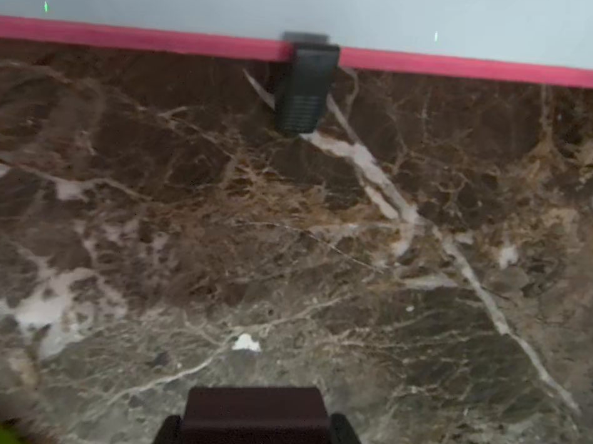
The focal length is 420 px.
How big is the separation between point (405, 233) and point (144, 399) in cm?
10.4

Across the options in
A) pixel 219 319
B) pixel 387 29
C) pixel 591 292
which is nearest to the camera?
pixel 387 29

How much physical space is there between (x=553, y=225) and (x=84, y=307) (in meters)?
0.172

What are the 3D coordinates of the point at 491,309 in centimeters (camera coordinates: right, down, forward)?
(7.1, 3.0, 16.5)

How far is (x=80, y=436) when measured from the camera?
13.2 centimetres

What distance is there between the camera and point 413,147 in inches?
6.18

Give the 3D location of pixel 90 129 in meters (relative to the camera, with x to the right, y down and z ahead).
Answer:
(-0.068, -0.028, 0.131)

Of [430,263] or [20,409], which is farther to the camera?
[430,263]

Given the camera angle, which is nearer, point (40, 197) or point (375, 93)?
point (40, 197)

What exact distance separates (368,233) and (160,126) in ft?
0.263

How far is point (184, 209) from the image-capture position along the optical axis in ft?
0.454

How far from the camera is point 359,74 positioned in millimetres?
152

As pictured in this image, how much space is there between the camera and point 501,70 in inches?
5.43

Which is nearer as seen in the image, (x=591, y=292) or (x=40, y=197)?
(x=40, y=197)

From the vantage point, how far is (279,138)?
0.477ft

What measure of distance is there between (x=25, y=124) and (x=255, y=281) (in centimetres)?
8.9

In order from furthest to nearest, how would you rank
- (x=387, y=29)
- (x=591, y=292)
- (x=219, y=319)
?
(x=591, y=292) → (x=219, y=319) → (x=387, y=29)

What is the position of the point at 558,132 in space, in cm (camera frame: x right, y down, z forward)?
(9.9, -3.3, 17.1)

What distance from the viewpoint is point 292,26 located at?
114 mm

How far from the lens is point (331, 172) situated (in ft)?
0.492

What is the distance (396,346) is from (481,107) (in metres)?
0.088

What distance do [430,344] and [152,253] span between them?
0.103 metres

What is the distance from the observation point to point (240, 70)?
0.465 ft
